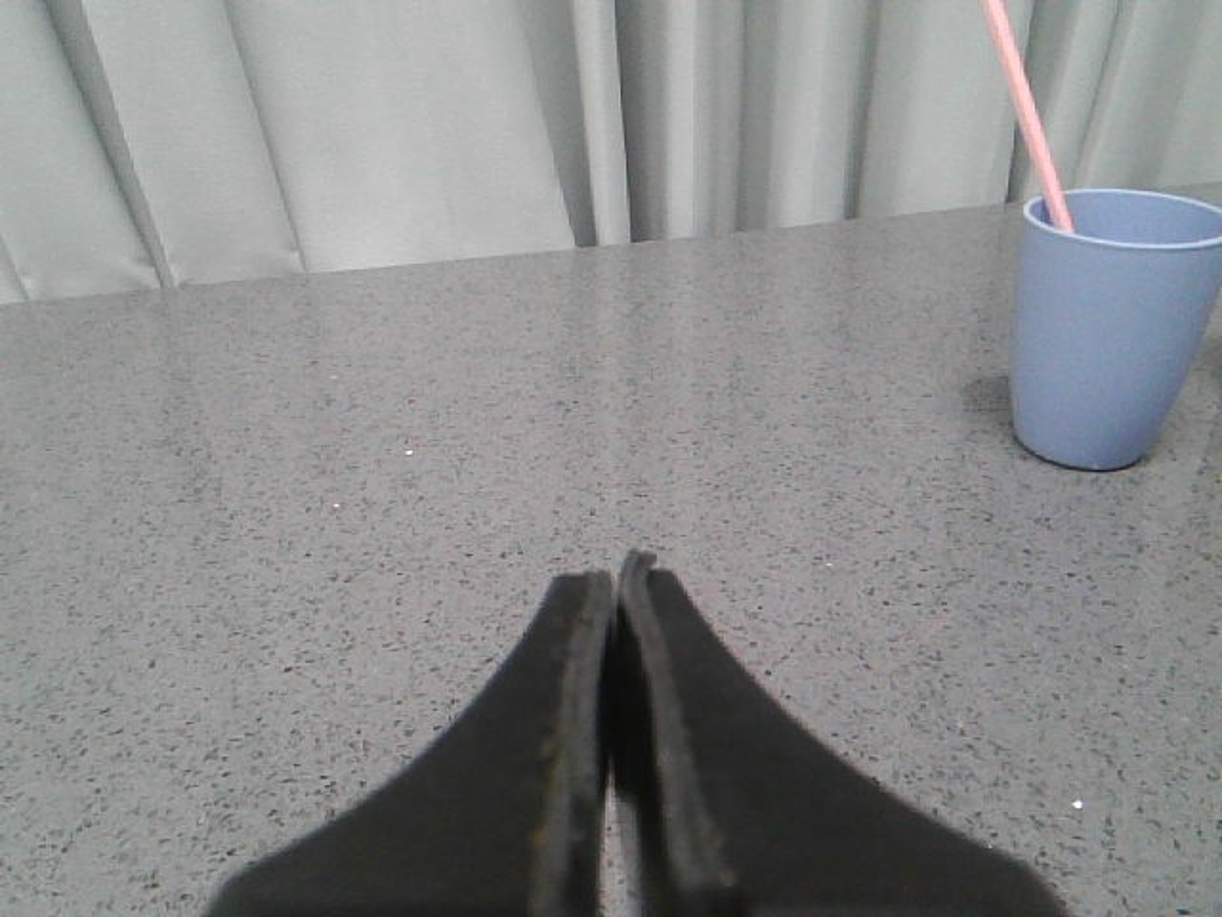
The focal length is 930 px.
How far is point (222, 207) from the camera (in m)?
0.634
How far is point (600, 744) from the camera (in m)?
0.094
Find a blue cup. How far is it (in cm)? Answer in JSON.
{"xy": [1117, 295], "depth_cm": 35.6}
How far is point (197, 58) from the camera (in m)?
0.584
